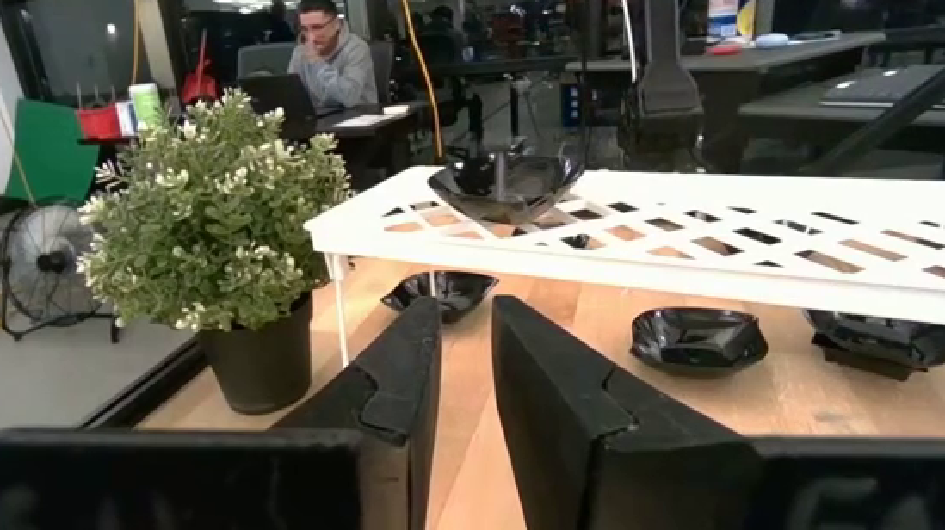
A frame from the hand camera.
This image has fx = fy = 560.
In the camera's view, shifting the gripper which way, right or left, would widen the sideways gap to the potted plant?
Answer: right
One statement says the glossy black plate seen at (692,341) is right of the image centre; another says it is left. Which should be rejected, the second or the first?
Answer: the second
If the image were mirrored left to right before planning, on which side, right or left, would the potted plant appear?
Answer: right
